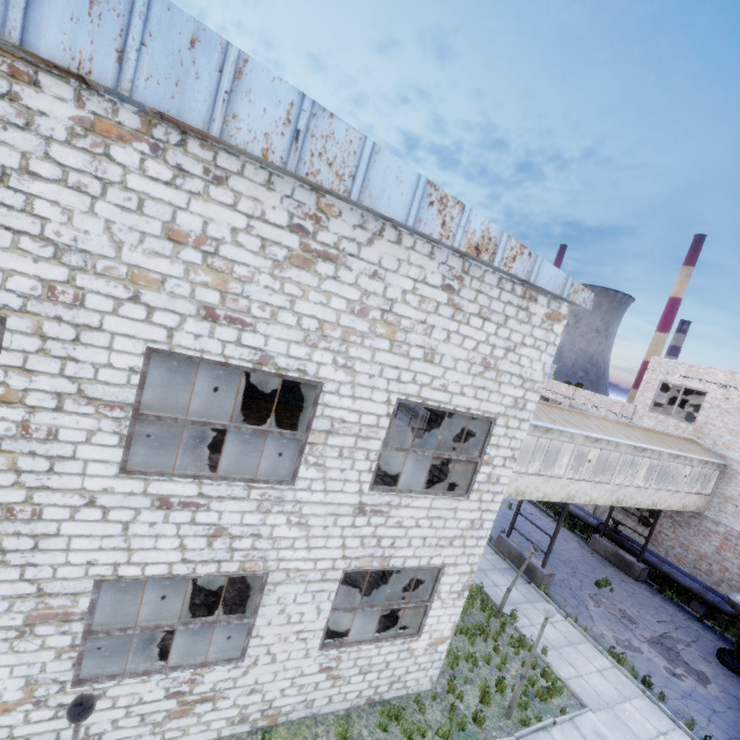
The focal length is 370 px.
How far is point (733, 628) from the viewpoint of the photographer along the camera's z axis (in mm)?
17859

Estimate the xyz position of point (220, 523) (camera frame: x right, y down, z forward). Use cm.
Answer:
(-271, 277, 670)

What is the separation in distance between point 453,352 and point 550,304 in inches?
112

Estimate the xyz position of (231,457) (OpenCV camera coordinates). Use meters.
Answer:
(-3.71, 2.34, 9.94)

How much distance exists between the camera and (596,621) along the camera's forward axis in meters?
15.6

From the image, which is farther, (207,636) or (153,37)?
(207,636)

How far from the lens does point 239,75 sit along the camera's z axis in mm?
5004

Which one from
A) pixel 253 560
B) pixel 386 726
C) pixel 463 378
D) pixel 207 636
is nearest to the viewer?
pixel 253 560

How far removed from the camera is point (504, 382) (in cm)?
869

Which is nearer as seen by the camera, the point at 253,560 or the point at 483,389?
the point at 253,560

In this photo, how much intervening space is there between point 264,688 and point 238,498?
15.4 feet

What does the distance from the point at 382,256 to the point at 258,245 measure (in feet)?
7.14

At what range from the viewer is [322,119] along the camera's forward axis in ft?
18.2

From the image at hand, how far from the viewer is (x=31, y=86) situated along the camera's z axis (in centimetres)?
445

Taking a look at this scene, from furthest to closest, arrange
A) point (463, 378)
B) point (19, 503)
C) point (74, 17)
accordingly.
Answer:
point (463, 378)
point (19, 503)
point (74, 17)

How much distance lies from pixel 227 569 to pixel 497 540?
15879 mm

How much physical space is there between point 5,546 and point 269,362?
4648mm

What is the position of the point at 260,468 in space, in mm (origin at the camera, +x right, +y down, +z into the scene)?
(-2889, 2613, 9781)

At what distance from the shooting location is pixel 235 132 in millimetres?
5137

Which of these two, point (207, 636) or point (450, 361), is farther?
point (207, 636)

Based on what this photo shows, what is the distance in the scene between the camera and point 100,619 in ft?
29.8

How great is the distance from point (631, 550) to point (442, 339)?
22406mm

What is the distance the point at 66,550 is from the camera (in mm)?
5789
